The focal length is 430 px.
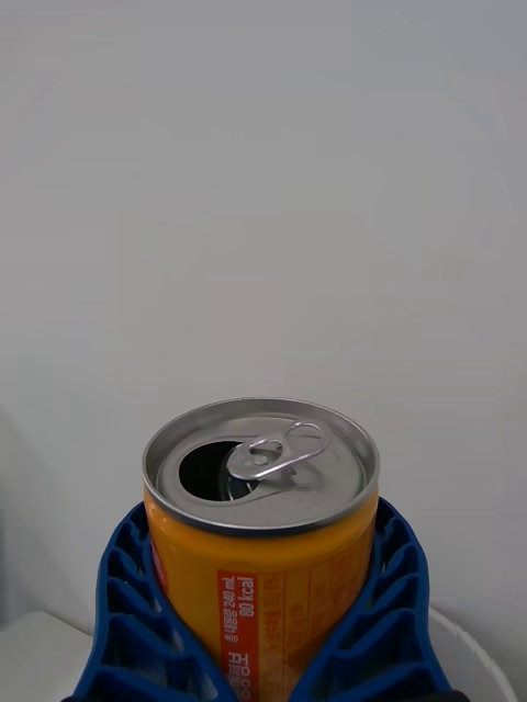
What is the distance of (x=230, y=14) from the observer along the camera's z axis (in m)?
0.254

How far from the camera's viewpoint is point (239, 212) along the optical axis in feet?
0.990

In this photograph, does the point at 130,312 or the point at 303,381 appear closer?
the point at 303,381

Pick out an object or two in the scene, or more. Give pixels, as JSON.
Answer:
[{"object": "can", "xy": [264, 527]}]

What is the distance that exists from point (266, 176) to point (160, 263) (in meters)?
0.121

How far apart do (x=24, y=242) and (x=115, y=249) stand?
0.129 metres

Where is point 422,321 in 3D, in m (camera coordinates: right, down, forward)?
(0.098, -0.018, 0.263)

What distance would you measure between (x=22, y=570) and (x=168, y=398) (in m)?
0.563

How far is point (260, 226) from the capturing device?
298mm

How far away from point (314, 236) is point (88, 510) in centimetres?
45.3

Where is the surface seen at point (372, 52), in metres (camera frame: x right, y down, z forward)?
(0.058, -0.158, 0.224)

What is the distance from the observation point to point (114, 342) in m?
0.412

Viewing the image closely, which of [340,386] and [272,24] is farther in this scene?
[340,386]

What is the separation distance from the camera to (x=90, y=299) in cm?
40.9

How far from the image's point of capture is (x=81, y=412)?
0.477m

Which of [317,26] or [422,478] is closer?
[317,26]

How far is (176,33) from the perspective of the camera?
275 mm

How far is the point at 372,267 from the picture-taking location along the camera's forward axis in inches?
10.60
